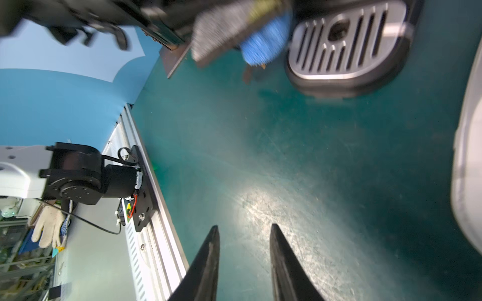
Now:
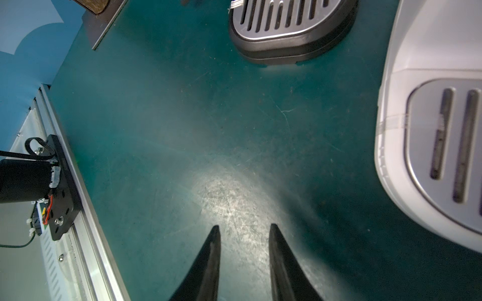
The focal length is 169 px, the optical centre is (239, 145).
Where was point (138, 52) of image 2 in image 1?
[206, 82]
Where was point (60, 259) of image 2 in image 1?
[141, 248]
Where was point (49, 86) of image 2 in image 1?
[131, 105]
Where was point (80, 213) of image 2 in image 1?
[156, 212]
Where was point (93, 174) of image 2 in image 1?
[167, 181]
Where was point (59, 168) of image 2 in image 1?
[141, 173]
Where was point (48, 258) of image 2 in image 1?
[131, 245]
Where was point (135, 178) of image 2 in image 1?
[203, 190]
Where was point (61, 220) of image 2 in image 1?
[143, 216]
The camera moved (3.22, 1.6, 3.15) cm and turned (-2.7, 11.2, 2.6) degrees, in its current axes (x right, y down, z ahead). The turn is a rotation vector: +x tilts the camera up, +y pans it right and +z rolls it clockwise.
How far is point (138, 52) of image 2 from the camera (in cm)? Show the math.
Same point in image 1: (206, 82)
Lens distortion: small, but non-square pixels can throw off triangulation
Depth by eye ~ 27.9 cm
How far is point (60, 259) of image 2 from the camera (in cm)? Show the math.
Same point in image 1: (141, 248)
Lens distortion: small, but non-square pixels can throw off triangulation
Depth by eye ~ 25.3 cm
